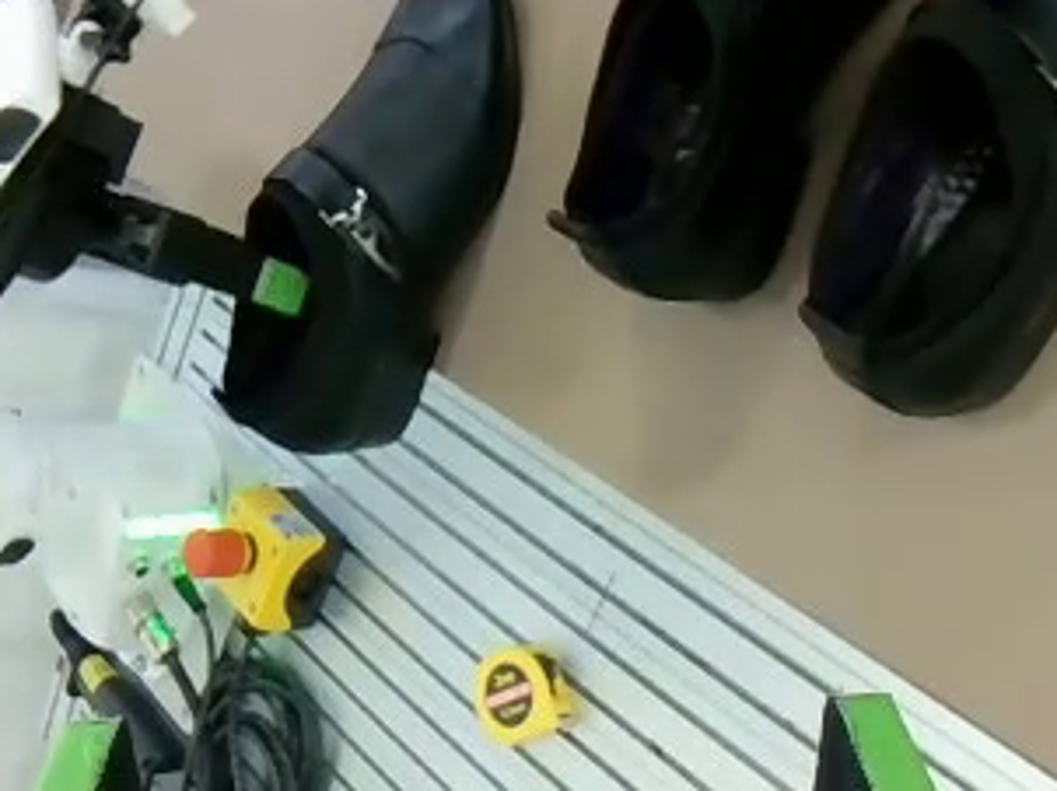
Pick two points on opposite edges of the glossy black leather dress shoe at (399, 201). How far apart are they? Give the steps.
True size ≈ 10.3 cm
Edges: (287, 156), (479, 233)
Size in pixels = √((479 − 287)² + (233 − 156)²) = 207 px
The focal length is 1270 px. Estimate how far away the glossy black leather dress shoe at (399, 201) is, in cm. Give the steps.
Distance = focal length × true size / size in pixels = 1270 × 10.3 / 207 = 63.2 cm
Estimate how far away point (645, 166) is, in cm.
48.0
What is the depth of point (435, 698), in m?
0.83
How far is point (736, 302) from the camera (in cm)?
53.7
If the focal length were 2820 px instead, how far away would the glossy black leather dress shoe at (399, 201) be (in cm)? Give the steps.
Distance = focal length × true size / size in pixels = 2820 × 10.3 / 207 = 140.3 cm
